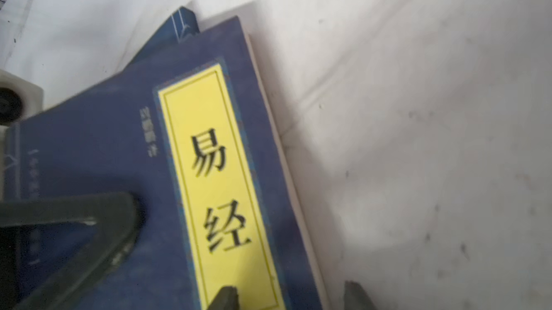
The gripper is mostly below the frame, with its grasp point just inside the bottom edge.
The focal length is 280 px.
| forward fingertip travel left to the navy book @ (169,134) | 4.5 cm. |
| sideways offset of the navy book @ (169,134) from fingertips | 4.8 cm to the left. |
